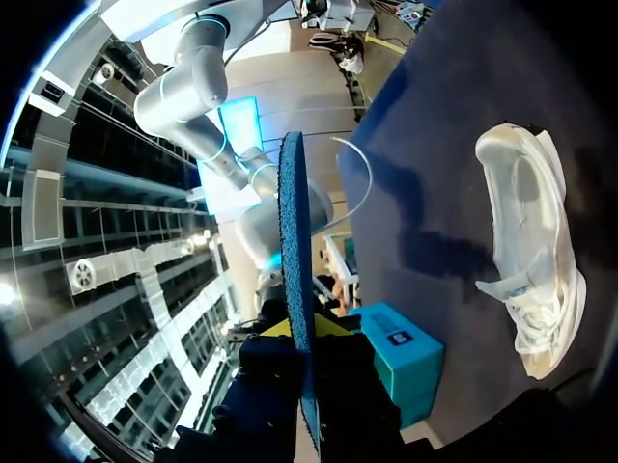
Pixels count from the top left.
> Quick one: depth of the insole at column 292, row 271?
(1) 0.10 m (2) 0.05 m (3) 0.07 m (4) 0.14 m
(3) 0.07 m
> The surface at column 207, row 178 is how far from the insole at column 292, row 271?
(1) 1.93 m (2) 6.81 m (3) 1.03 m (4) 3.62 m
(1) 1.93 m
> Depth to the surface at column 137, row 297, please.
(1) 1.93 m (2) 3.09 m
(2) 3.09 m
> Pick the farther one: the surface at column 462, row 249 or the surface at column 346, row 228.
(1) the surface at column 346, row 228 (2) the surface at column 462, row 249
(1) the surface at column 346, row 228
> Check whether the surface at column 154, row 234 lies at a greater depth than the surface at column 443, row 231.
(1) No (2) Yes
(2) Yes
> In terms of distance to the camera, which is greater: the surface at column 142, row 313 or the surface at column 207, row 178?
(1) the surface at column 142, row 313 (2) the surface at column 207, row 178
(1) the surface at column 142, row 313
> How far are the surface at column 462, row 249 and the surface at column 154, row 234 from each other?
(1) 2.70 m (2) 5.77 m
(2) 5.77 m
> Estimate the true distance between the surface at column 137, row 297 and the surface at column 443, row 231.
(1) 9.19 m (2) 4.94 m (3) 31.78 m (4) 17.09 m
(2) 4.94 m
